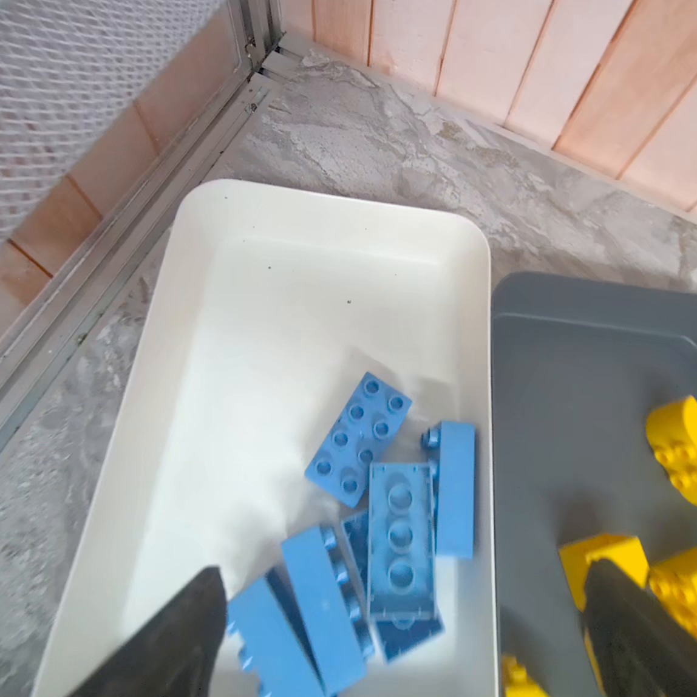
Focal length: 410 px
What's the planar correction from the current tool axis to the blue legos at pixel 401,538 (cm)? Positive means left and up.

0.1, -8.1

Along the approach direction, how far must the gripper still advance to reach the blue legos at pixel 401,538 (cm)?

8.2

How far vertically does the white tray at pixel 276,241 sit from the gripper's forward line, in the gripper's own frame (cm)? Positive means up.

2.7

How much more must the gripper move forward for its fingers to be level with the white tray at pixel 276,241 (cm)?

21.3

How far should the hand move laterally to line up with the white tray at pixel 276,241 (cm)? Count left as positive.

8.3

